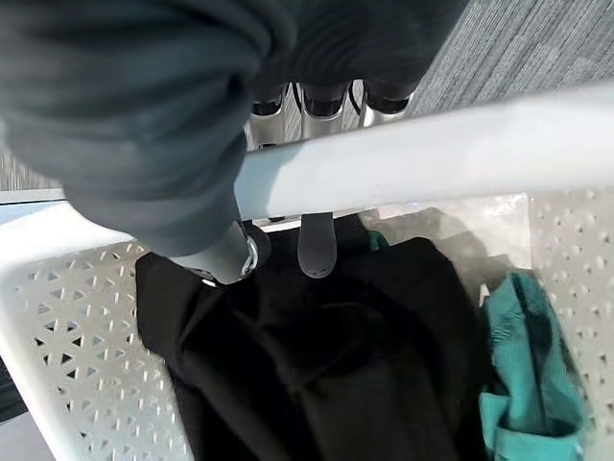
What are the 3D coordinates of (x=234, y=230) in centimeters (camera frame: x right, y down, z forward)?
(-1.6, -0.4, 8.5)

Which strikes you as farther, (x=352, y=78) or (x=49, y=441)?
(x=49, y=441)

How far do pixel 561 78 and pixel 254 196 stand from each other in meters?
0.675

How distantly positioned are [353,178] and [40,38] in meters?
0.059

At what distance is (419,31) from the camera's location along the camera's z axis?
0.061m

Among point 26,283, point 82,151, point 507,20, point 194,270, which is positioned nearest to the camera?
point 82,151

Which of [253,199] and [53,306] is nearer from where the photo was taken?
[253,199]

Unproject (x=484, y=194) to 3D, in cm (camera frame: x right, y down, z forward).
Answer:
(4.5, -1.2, 7.2)

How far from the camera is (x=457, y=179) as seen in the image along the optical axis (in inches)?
2.66

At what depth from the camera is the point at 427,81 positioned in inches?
23.74

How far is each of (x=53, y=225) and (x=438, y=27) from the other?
127 millimetres

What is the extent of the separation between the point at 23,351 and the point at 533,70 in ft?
2.431

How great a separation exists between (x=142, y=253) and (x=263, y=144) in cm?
10.5

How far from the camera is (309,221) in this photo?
13.0 centimetres

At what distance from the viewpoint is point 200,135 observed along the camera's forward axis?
5.1 cm

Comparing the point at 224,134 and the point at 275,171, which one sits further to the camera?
the point at 275,171

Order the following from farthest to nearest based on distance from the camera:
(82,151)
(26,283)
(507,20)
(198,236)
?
(507,20) > (26,283) > (198,236) > (82,151)

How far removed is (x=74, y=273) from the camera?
0.158m

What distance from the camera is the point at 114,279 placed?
0.175m

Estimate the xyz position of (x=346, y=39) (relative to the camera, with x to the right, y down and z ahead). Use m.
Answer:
(0.011, -0.040, 0.060)

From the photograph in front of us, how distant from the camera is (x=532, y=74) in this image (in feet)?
1.704

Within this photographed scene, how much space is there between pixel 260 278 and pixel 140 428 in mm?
116

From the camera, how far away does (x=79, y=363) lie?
161mm
